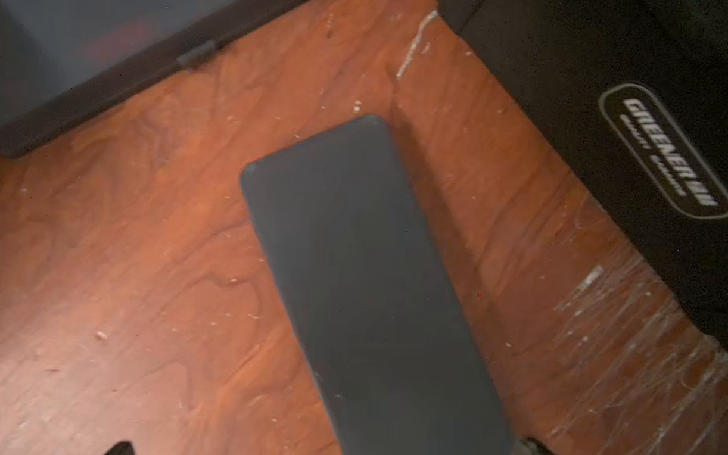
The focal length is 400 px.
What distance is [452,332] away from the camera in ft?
0.572

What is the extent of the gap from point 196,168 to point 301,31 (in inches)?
3.14

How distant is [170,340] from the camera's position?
0.564 feet

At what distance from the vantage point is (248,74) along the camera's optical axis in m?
0.188

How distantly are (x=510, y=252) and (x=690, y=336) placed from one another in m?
0.100

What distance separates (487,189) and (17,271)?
0.218m

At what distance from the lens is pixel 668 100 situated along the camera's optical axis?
0.142m

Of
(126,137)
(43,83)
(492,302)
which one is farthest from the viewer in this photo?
(492,302)

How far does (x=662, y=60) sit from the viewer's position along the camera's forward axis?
134mm

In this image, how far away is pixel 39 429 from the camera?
159 mm

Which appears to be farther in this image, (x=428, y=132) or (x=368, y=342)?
(x=428, y=132)

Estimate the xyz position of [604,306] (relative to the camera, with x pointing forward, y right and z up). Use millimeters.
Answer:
(208, 117, -36)

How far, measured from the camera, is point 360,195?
6.73 inches

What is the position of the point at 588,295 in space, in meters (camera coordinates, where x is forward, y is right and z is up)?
(0.207, 0.109, -0.031)

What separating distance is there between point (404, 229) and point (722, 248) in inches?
4.70

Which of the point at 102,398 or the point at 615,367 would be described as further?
the point at 615,367

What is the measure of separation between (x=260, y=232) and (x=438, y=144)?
0.316 ft

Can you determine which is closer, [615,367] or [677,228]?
[677,228]

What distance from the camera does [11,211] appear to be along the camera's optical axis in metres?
0.164

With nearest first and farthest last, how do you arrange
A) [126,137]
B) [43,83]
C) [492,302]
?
[43,83] < [126,137] < [492,302]

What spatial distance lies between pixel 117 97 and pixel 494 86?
179mm

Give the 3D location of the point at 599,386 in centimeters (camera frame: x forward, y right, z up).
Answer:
(20.4, 11.3, -7.2)

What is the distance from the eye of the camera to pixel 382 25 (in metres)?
0.201
